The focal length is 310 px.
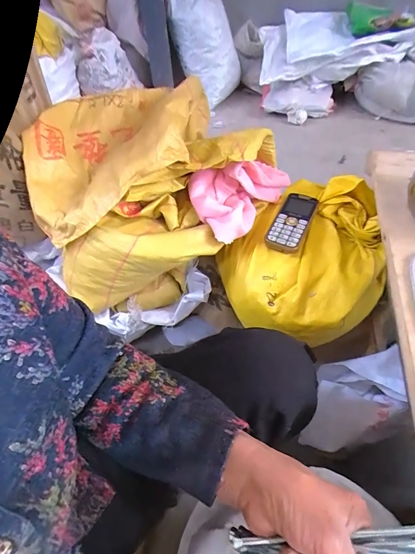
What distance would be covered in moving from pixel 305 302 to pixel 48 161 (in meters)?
0.481

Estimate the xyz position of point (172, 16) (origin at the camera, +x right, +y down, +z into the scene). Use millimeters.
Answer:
(-158, -1167, 1376)

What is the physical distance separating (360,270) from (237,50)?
1.588 m

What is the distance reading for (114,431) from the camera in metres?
0.305

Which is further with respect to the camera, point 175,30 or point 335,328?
point 175,30

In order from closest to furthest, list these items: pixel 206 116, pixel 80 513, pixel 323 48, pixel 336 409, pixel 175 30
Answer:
1. pixel 80 513
2. pixel 336 409
3. pixel 206 116
4. pixel 175 30
5. pixel 323 48

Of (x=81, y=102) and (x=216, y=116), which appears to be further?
(x=216, y=116)

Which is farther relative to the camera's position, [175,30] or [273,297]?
[175,30]

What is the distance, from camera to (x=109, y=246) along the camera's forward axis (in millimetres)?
493

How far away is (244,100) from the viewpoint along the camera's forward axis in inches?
72.30

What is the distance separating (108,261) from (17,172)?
208 mm

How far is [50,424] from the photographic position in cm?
24.1

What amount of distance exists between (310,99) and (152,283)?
163.6 cm

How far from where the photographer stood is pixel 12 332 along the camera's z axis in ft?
0.736

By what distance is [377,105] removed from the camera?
5.830ft

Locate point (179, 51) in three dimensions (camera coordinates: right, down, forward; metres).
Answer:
(-0.138, -1.100, 1.498)

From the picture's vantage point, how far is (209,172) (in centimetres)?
52.5

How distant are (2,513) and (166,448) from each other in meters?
0.130

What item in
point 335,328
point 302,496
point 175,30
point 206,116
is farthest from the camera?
point 175,30

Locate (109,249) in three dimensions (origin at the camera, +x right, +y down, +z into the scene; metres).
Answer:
(-0.158, -0.044, 0.495)

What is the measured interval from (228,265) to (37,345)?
36.7 centimetres

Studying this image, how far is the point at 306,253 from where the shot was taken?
51.1cm

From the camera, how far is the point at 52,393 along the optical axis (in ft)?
0.806
